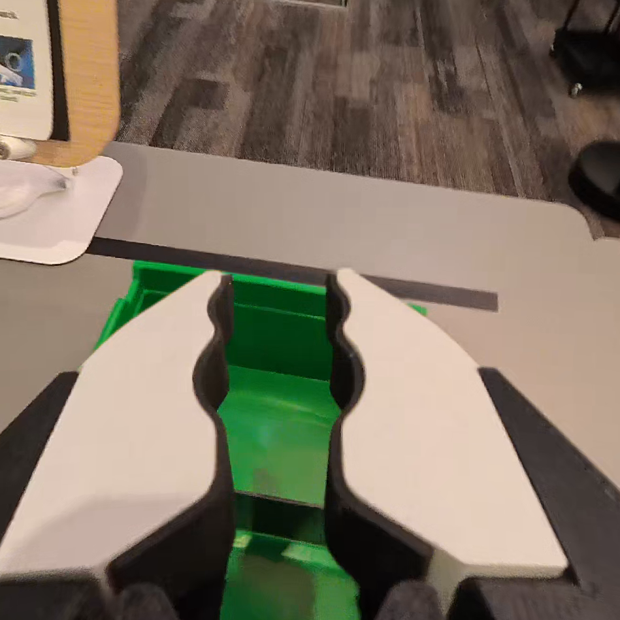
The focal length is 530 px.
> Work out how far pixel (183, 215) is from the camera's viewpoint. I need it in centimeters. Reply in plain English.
The range from the camera to pixel (183, 215) is 55.2 centimeters.
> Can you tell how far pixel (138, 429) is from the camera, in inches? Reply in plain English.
Measured from the camera, pixel (138, 429) is 3.2 inches away.
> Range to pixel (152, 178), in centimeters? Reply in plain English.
The estimated depth of pixel (152, 178) from the camera is 58.1 centimeters.
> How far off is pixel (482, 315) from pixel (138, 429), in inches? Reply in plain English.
From pixel (138, 429) to pixel (482, 315) it is 18.7 inches.
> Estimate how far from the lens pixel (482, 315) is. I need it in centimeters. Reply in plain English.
Relative to the camera, pixel (482, 315) sits at a depth of 51.6 centimeters.
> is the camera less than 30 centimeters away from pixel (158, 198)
nope
